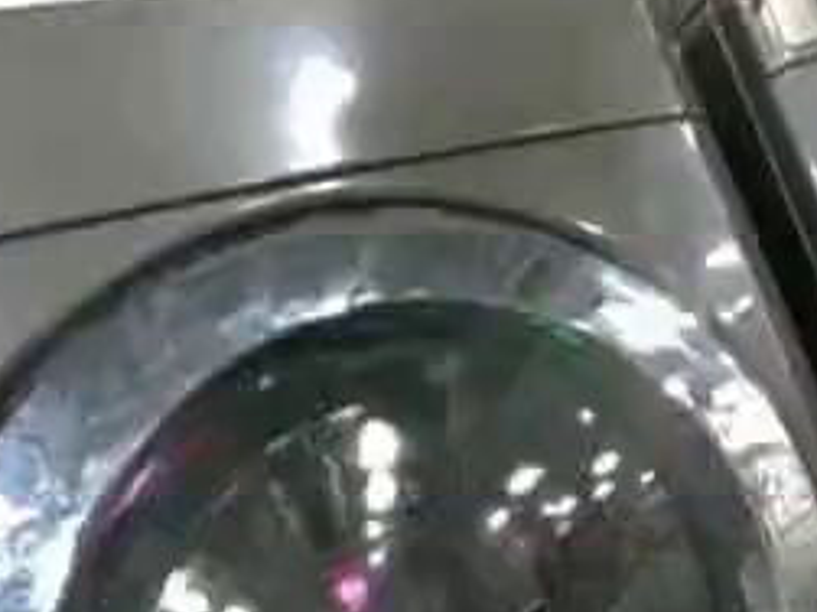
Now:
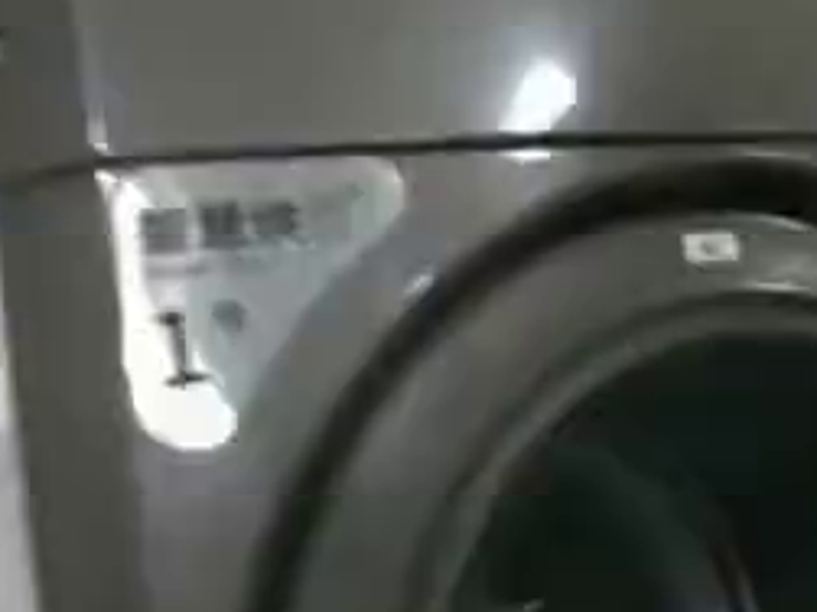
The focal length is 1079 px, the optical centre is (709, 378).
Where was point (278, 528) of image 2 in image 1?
out of view
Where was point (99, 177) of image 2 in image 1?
out of view
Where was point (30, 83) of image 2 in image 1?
out of view
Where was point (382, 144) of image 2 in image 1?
out of view
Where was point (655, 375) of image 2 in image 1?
[238, 408]
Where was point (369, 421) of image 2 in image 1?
out of view
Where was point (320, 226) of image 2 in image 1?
out of view
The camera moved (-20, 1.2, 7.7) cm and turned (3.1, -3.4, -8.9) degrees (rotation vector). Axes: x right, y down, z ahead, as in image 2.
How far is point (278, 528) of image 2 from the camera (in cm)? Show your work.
Match in image 1: out of view, so can't triangulate
Estimated depth ≈ 44.7 cm
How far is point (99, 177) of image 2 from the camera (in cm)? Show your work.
Match in image 1: out of view, so can't triangulate
Estimated depth ≈ 45.0 cm
